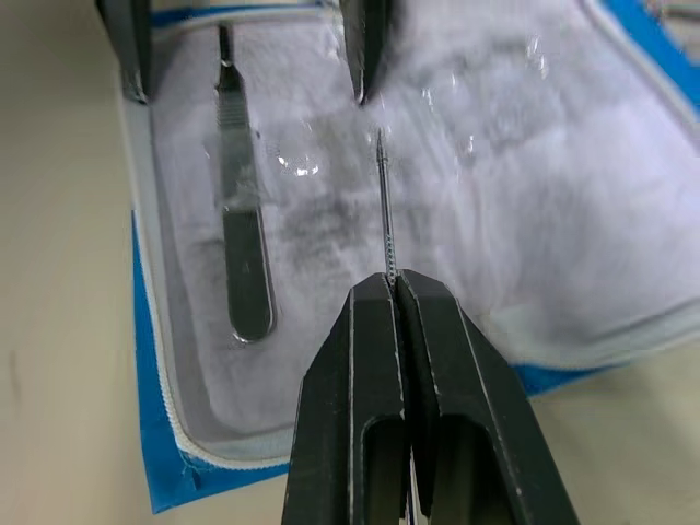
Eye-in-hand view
What is the depth value of the spot at (200, 170)? Reply in plain English.
Answer:
The image puts the spot at (200, 170) at a depth of 14 centimetres.
Need the camera-distance difference: the spot at (493, 141) minus the spot at (240, 468). Reply in plain English.
Answer:
The depth of the spot at (493, 141) exceeds that of the spot at (240, 468) by 4 centimetres.
What depth does the camera see the spot at (150, 161) at? Reply in plain English.
Answer:
Along the camera's viewing axis, the spot at (150, 161) is 14 centimetres out.
Using depth, how far is the spot at (200, 170) from the spot at (598, 133)? Reply in plain English.
Answer:
The distance separating the spot at (200, 170) and the spot at (598, 133) is roughly 13 centimetres.
I'd like the distance from the camera to the spot at (598, 133). Reply in plain English.
Answer:
In camera coordinates, the spot at (598, 133) has a depth of 13 centimetres.
What's the camera depth reading for the spot at (674, 216)? Reply in plain English.
Answer:
Looking through the camera, the spot at (674, 216) is about 12 centimetres away.
